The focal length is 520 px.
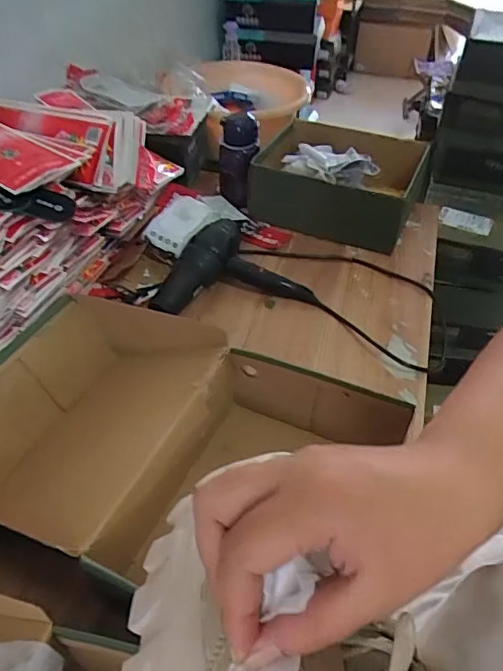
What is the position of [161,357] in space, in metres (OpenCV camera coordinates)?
(-0.129, 0.031, 0.751)

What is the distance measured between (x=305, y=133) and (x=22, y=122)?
562mm

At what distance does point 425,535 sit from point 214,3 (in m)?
2.366

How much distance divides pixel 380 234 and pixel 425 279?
0.558 feet

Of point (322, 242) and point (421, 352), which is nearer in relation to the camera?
point (421, 352)

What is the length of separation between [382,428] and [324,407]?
7.8cm

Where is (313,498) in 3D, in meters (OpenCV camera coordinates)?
(0.023, 0.061, 0.195)

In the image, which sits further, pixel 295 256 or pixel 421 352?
pixel 295 256

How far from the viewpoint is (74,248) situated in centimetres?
87.0

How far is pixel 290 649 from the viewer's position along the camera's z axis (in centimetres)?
20.2

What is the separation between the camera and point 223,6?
2089 mm

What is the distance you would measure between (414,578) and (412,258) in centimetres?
91.2

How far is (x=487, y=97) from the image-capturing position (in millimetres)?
1300

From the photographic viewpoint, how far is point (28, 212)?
73.6cm

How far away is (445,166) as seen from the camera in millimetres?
1415

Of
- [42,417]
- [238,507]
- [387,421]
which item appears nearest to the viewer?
[238,507]

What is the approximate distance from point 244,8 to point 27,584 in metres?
2.053

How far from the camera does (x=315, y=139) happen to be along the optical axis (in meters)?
1.135

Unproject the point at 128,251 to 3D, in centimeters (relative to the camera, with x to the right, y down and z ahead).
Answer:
(-23.3, -16.0, 98.8)

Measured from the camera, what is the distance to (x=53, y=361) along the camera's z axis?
75.1 centimetres

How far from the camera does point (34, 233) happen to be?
75.4 centimetres

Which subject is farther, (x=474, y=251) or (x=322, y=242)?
(x=474, y=251)

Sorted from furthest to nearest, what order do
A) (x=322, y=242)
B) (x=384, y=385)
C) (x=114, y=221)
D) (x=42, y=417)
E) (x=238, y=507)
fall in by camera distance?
1. (x=322, y=242)
2. (x=114, y=221)
3. (x=384, y=385)
4. (x=42, y=417)
5. (x=238, y=507)
